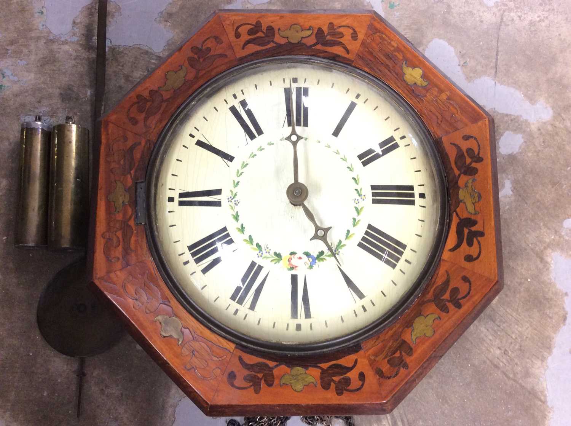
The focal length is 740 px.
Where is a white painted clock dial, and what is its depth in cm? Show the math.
Pixel: (273, 233)
Edge pixels: (152, 195), (444, 213)
Size in pixels = √((444 − 152)² + (213 − 195)²) = 293 px
True size ≈ 26.6 cm
Distance = focal length × true size ÷ size in pixels = 740 × 26.6 ÷ 293 = 67.2 cm
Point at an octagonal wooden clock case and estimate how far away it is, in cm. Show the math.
Pixel: (295, 213)
Edge pixels: (224, 13), (367, 413)
Size in pixels = √((367 − 224)² + (413 − 13)²) = 425 px
True size ≈ 38.3 cm
Distance = focal length × true size ÷ size in pixels = 740 × 38.3 ÷ 425 = 66.7 cm
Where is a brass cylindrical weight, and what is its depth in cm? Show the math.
Pixel: (69, 187)
Edge pixels: (67, 249), (70, 116)
Size in pixels = √((70 − 67)² + (249 − 116)²) = 133 px
True size ≈ 12.8 cm
Distance = focal length × true size ÷ size in pixels = 740 × 12.8 ÷ 133 = 71.2 cm
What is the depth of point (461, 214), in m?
0.66
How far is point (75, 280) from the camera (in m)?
0.76
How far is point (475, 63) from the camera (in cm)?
79.4
